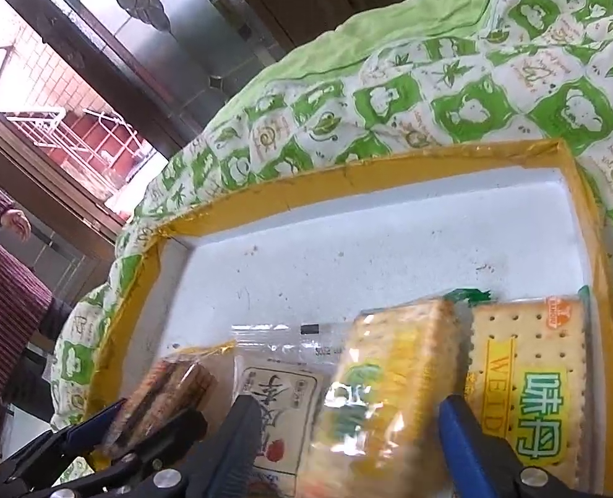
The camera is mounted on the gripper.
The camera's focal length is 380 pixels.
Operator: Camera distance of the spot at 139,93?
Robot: 114.5cm.
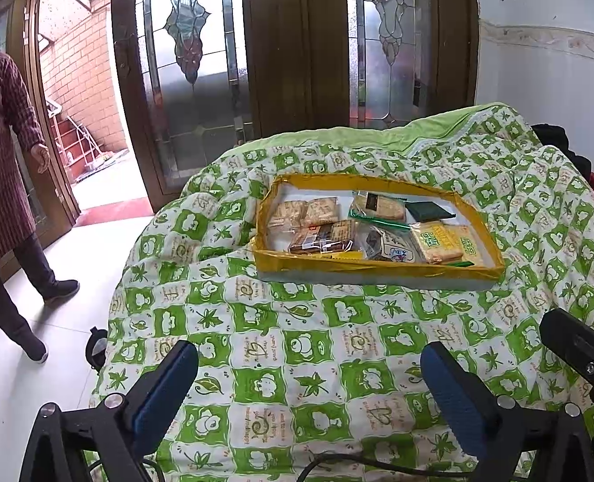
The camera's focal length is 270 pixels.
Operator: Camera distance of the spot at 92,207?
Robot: 166.8cm.
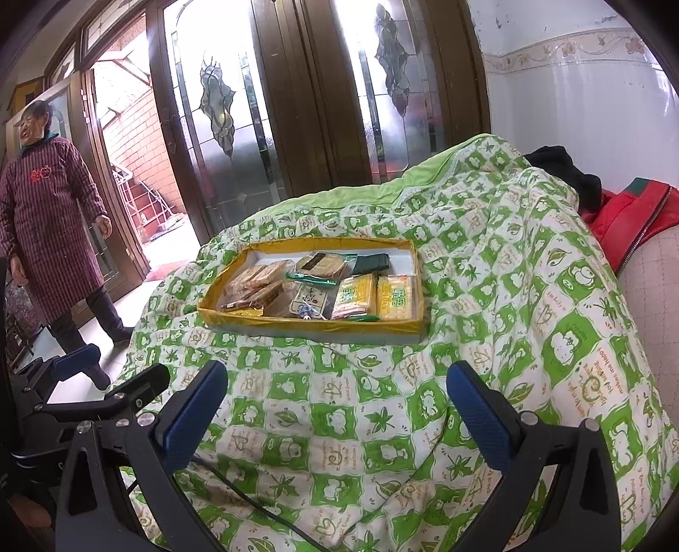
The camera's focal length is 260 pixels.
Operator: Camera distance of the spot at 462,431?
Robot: 18.0cm.
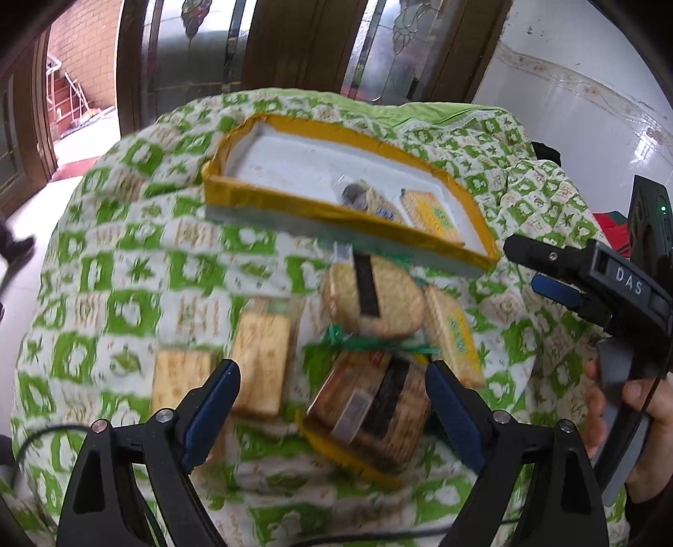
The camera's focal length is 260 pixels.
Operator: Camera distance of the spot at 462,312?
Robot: 20.0cm.
